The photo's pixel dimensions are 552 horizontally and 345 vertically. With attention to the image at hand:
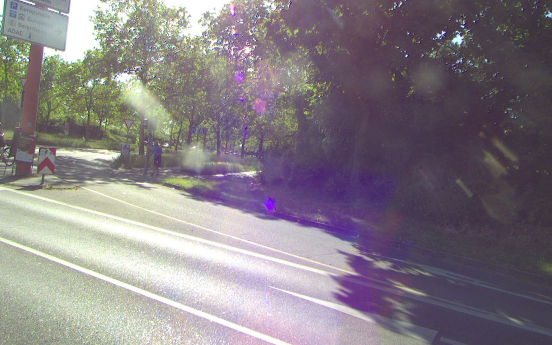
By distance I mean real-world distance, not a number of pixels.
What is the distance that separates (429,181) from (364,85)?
142 inches

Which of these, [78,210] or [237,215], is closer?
[78,210]

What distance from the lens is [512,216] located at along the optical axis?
41.9 ft

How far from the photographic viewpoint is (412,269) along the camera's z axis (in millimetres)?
8447

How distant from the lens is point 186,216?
423 inches

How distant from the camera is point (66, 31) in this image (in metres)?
14.4

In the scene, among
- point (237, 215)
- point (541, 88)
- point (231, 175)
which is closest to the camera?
point (541, 88)

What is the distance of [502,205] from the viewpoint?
12543 mm

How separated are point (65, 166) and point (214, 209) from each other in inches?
477

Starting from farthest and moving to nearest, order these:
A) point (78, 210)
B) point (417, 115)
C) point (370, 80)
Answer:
point (417, 115), point (370, 80), point (78, 210)

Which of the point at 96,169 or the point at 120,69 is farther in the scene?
the point at 120,69

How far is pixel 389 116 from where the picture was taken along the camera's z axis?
17379 mm

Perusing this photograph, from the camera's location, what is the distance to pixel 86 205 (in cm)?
1031

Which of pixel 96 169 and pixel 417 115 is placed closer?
pixel 417 115

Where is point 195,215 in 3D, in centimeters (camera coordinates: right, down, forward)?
(-207, 105, 1122)

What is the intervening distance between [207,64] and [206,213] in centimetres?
2555

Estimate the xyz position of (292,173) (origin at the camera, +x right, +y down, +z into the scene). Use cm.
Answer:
(58, 2, 1680)

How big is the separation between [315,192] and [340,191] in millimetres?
1313

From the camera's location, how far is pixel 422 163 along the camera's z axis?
47.5 feet

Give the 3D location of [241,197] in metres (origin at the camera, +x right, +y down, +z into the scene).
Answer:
(-1.22, 0.83, 15.56)

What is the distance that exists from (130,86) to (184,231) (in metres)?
35.9

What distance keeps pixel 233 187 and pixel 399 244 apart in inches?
402

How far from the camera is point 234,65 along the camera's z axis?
3099 centimetres
